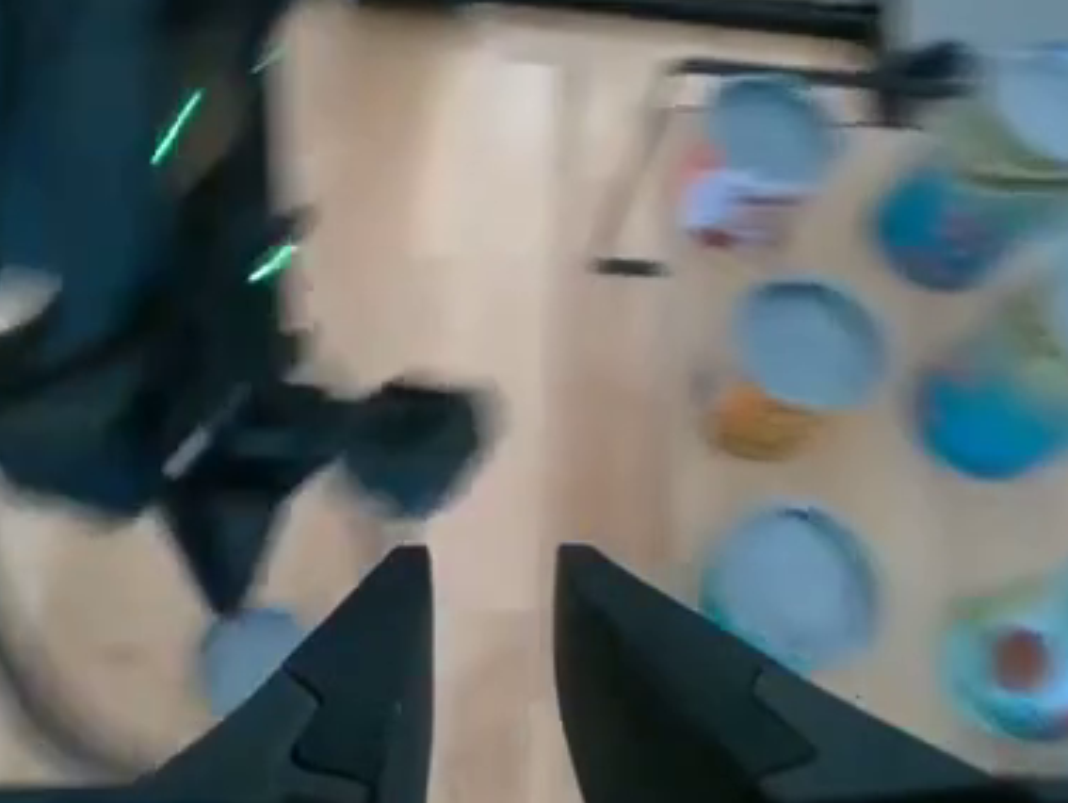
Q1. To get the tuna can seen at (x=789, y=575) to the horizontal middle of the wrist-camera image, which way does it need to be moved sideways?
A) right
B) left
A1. B) left

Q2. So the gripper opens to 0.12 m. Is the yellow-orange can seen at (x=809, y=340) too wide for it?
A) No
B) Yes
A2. A) No

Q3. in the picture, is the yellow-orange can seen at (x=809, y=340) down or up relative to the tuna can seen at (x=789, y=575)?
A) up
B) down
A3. A) up

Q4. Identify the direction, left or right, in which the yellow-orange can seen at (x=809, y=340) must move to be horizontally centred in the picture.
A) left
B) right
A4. A) left

